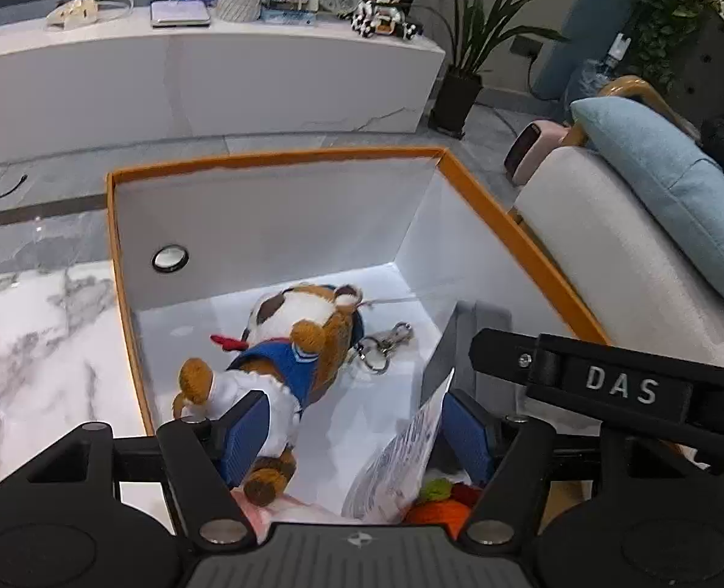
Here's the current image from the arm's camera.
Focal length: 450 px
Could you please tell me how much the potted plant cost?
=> I can't tell from the photo
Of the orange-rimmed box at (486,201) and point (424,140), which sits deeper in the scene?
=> Point (424,140) is deeper.
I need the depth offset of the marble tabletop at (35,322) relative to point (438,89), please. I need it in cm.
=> Looks like -120.2 cm.
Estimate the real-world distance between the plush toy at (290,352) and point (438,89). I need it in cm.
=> Roughly 147.8 cm.
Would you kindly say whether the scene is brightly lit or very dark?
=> Brightly lit
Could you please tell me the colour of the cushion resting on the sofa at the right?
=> Light blue
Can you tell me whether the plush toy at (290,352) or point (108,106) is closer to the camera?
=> It looks like the plush toy at (290,352) is nearer.
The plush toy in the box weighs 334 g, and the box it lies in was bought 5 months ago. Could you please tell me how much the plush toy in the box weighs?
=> The plush toy weighs 334 g.
